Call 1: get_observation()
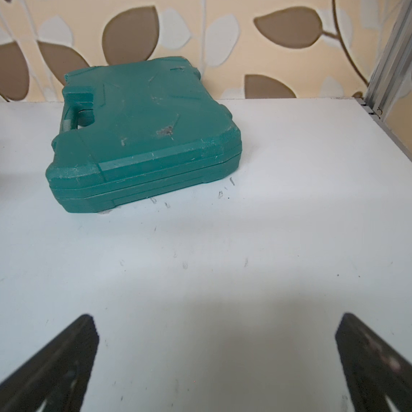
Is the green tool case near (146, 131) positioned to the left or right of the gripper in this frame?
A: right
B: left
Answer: B
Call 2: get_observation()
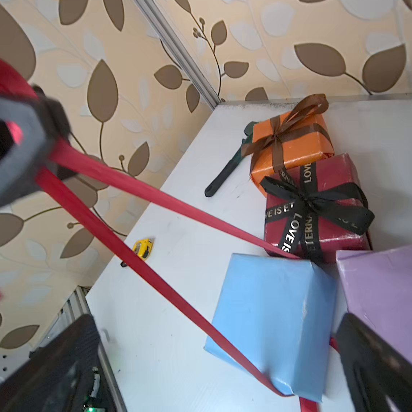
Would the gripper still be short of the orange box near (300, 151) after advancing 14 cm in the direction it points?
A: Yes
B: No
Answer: A
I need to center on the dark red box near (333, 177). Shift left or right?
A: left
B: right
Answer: B
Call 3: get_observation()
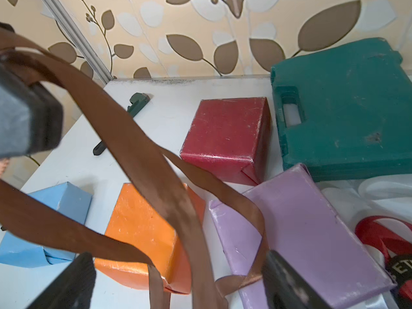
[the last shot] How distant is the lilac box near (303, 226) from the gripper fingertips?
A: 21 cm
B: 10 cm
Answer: A
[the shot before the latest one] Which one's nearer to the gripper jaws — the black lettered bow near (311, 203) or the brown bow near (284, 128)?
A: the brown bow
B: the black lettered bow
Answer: B
